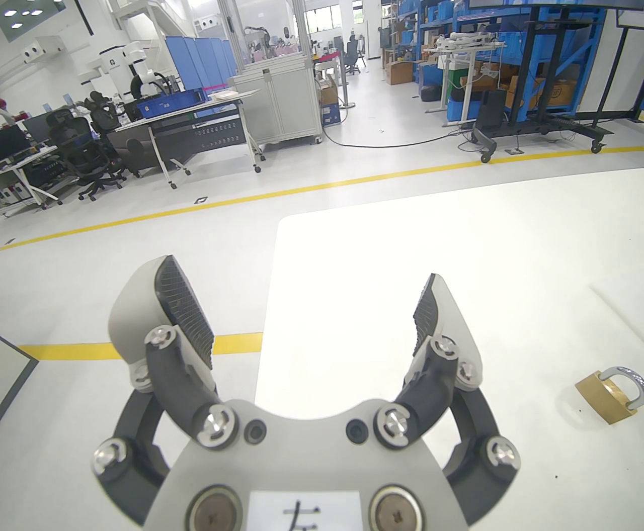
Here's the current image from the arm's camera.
**Question:** Which is at less depth: the spot at x=115, y=241 or the spot at x=195, y=46?
**Answer:** The spot at x=115, y=241.

**Question:** Kindly provide the distance between the spot at x=506, y=111 and the spot at x=195, y=46. Give it in meters.
**Answer:** 4.68 m.

**Question:** I need the actual distance from the spot at x=225, y=149 to the spot at x=115, y=241, not the on-screen one. Give it in meters.
**Answer:** 1.99 m.

